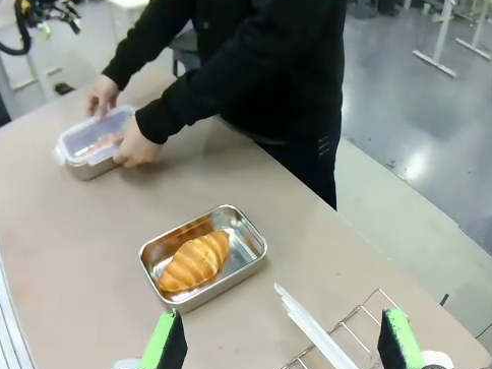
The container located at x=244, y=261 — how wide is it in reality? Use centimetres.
Close to 12.7 centimetres.

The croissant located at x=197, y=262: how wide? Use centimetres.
7.1 centimetres, roughly.

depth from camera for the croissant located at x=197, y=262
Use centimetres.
The camera is 56.4 centimetres from the croissant located at x=197, y=262.

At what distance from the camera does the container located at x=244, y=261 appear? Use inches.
Approximately 24.1 inches.

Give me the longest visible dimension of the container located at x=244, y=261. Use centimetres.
19.5 centimetres.

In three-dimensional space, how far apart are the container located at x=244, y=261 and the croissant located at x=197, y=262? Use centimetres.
Approximately 8.6 centimetres.

